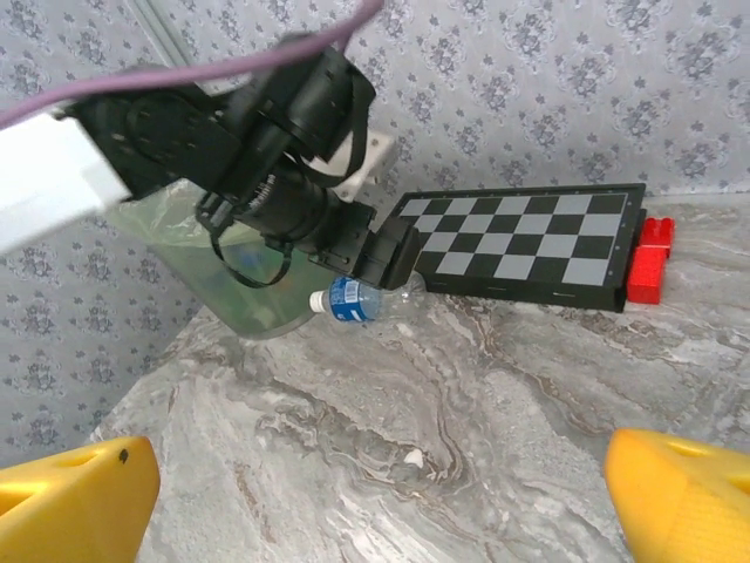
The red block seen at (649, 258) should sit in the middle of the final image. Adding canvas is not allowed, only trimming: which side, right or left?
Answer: Left
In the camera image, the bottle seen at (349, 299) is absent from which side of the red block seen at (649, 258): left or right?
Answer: Right
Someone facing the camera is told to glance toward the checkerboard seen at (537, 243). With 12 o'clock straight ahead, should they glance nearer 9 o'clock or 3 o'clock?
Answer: 9 o'clock
